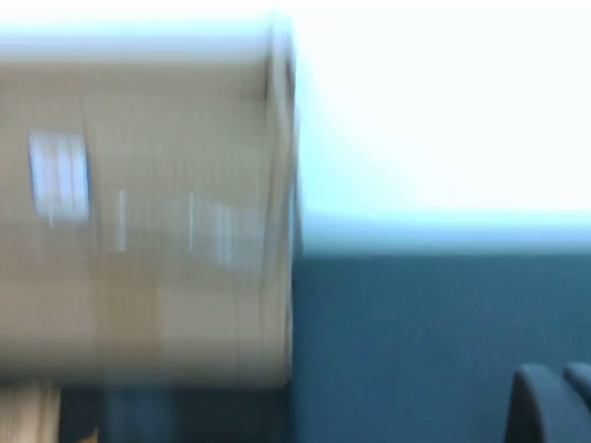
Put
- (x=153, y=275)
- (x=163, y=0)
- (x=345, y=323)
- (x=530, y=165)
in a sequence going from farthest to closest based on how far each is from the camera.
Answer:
(x=530, y=165) > (x=163, y=0) > (x=345, y=323) > (x=153, y=275)

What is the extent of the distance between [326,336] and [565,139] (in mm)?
357

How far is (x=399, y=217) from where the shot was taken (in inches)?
28.06

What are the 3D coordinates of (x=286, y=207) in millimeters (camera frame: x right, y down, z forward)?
(-6, -10, 461)

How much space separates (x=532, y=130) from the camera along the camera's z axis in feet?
2.26

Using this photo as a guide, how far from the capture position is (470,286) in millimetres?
609

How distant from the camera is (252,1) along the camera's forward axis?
62.7 centimetres

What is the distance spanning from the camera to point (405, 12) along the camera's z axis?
63.0cm

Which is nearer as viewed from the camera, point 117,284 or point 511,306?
point 117,284

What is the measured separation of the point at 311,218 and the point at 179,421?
0.30 m

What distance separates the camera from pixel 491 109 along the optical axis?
2.223 feet

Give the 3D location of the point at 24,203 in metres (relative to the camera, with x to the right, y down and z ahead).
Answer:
(-0.192, -0.013, 0.461)

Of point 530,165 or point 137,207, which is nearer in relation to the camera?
point 137,207

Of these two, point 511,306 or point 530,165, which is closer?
point 511,306

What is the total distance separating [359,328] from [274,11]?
0.32m

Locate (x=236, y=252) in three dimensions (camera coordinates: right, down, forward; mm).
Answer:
(-44, 23, 480)

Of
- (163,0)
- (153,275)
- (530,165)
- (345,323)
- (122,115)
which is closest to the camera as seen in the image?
(122,115)

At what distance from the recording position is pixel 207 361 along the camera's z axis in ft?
1.69

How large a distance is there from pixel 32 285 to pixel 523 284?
438mm

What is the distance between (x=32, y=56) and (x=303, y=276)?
329 millimetres

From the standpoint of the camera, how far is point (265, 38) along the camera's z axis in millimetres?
632

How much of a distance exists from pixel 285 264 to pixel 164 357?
5.03 inches

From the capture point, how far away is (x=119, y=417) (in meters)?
0.47
